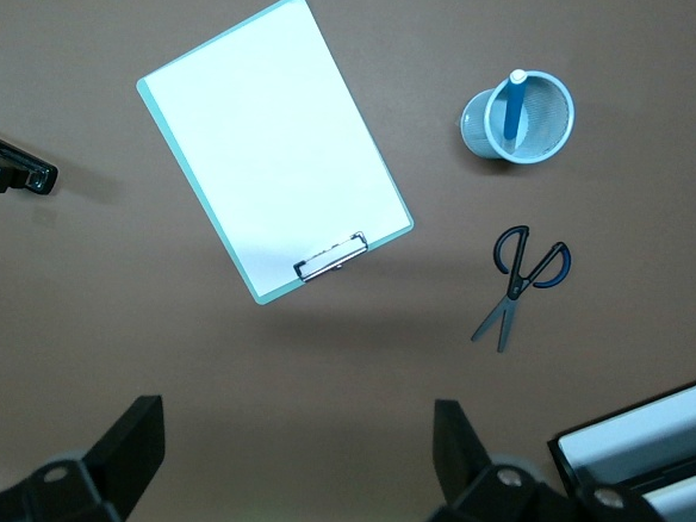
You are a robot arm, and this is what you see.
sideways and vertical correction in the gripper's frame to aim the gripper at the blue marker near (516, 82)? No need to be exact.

Right by 185 millimetres; up by 177 millimetres.

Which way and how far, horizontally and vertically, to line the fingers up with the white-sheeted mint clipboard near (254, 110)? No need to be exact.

Left by 79 millimetres; up by 172 millimetres.

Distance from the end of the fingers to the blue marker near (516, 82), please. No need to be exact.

382 millimetres.

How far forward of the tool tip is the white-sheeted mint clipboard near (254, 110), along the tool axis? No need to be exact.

408 millimetres.

